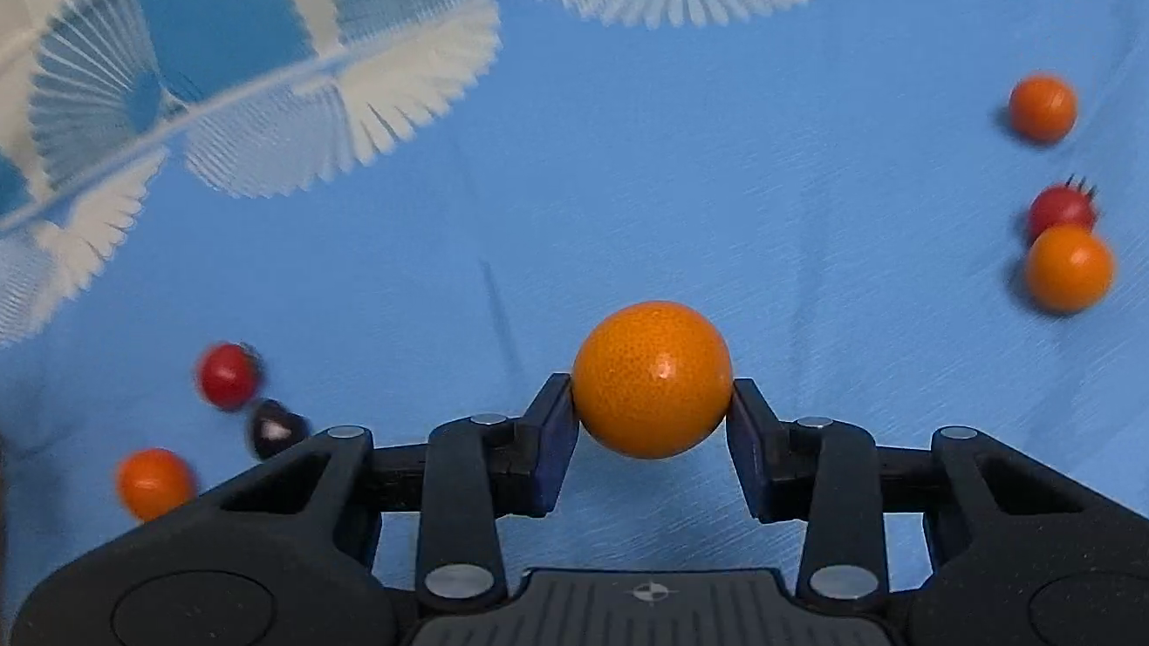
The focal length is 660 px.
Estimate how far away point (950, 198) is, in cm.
28.1
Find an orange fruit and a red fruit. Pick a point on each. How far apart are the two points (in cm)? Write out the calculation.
Orange fruit: at (652, 372), depth ~ 12.7 cm
Red fruit: at (230, 372), depth ~ 24.8 cm
Offset in the image plane ~ 19.5 cm
Depth offset = 24.8 - 12.7 = 12.1 cm
Straight-line distance = sqrt(offset in the image plane**2 + depth offset**2) = sqrt(19.5**2 + 12.1**2) = 22.9 cm
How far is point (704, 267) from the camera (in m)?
0.274
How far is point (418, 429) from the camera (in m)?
0.236
